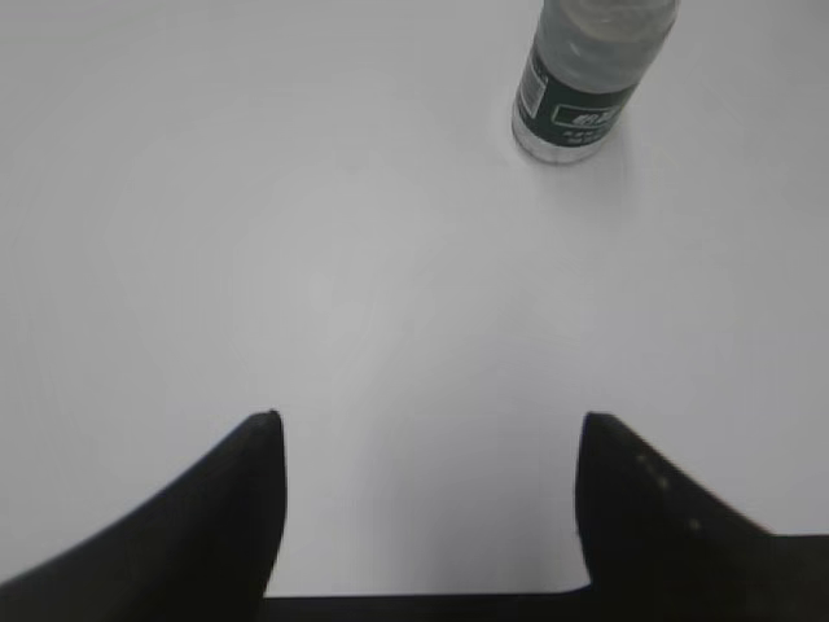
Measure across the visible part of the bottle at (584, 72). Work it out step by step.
Real size: about 5.4 cm
Endpoints: (529, 56), (635, 88)
Size in the image = sqrt((635 - 529)^2 + (88 - 56)^2) = 111 px
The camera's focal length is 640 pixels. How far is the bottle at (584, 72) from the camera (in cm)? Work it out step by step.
Distance from the camera = focal length * real size / size in the image = 640 * 5.4 / 111 = 31.1 cm
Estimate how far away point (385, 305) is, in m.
0.35
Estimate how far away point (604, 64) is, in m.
0.29
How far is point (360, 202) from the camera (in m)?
0.37
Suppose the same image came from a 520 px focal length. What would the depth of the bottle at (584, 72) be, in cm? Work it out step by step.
Distance from the camera = focal length * real size / size in the image = 520 * 5.4 / 111 = 25.3 cm
